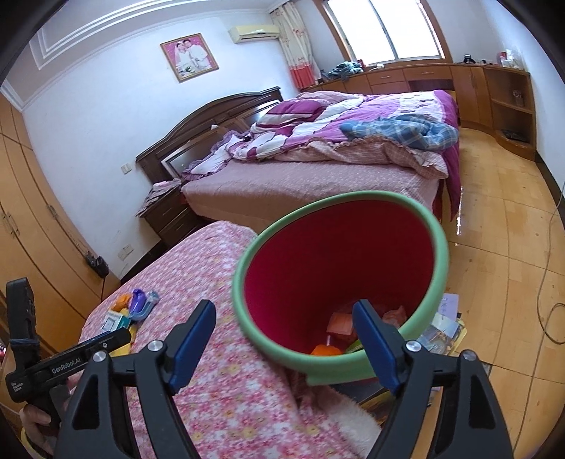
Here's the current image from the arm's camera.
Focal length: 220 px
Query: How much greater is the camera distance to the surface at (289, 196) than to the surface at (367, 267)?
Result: 41.3 centimetres
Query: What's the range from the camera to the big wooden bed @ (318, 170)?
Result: 76.2 centimetres
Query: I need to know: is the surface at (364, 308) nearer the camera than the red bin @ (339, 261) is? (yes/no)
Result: Yes
